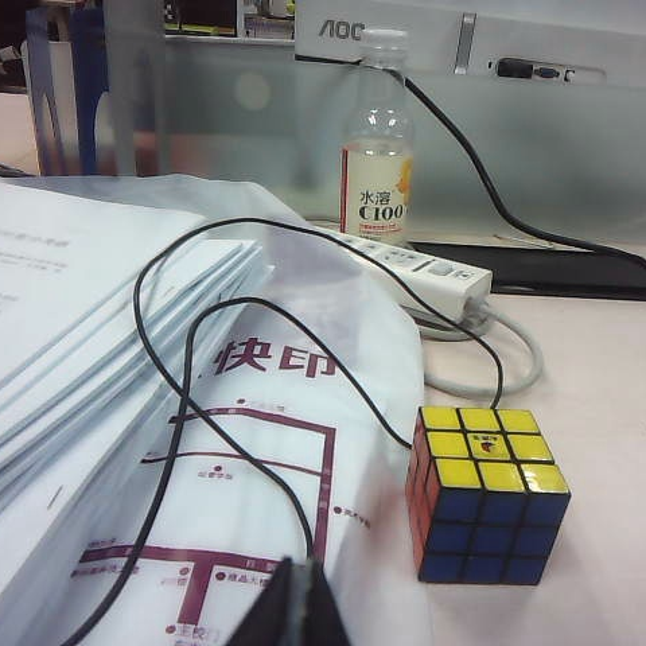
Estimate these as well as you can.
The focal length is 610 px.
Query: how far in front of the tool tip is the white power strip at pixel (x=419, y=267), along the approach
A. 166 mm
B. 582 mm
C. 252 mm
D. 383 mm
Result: D
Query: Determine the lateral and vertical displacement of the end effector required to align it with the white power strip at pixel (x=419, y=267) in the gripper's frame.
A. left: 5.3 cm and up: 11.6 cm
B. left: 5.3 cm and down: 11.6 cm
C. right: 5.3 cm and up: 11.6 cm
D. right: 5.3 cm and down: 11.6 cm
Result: D
